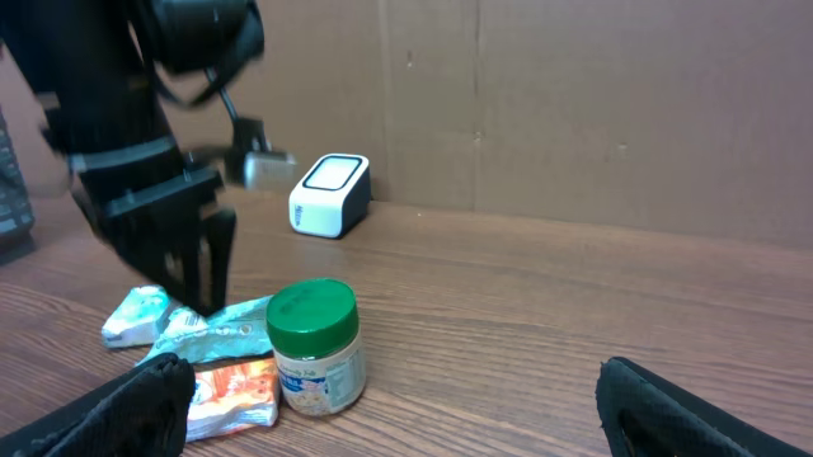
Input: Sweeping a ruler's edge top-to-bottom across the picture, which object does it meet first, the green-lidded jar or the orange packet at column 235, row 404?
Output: The green-lidded jar.
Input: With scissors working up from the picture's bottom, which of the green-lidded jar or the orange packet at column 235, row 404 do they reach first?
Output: The orange packet.
